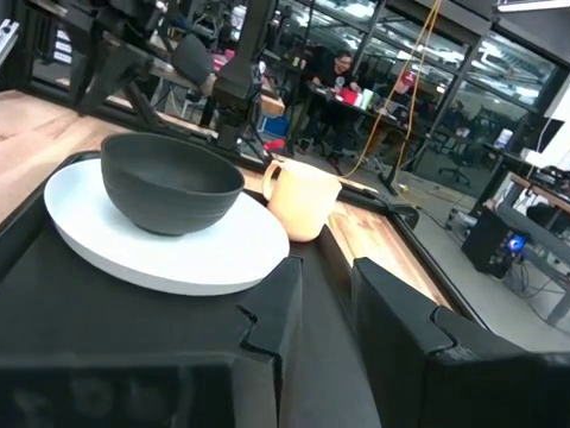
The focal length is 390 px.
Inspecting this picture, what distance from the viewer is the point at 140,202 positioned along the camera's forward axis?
36.0 cm

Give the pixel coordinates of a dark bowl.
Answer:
[171, 178]

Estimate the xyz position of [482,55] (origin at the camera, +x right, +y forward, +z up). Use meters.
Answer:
(2.185, 4.147, 1.751)

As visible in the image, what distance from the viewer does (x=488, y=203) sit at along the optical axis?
3418 millimetres

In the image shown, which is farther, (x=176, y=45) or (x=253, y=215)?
(x=253, y=215)

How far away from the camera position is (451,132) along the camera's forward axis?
4453mm

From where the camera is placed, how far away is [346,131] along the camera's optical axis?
3.872 m

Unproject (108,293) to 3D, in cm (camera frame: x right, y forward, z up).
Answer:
(-14.3, 31.8, -6.4)

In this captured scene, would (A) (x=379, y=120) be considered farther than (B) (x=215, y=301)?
Yes

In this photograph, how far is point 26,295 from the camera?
0.287m

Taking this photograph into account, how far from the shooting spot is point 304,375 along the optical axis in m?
0.315

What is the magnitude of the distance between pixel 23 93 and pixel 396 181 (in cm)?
406.5

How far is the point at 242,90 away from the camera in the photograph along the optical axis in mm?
666

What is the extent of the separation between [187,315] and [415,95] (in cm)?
416.6

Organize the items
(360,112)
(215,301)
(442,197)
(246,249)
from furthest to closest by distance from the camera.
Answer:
(442,197)
(360,112)
(246,249)
(215,301)

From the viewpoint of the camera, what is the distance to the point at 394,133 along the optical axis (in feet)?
13.068

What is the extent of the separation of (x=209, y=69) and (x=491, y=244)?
3.134 metres

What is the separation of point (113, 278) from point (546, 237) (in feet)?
10.474
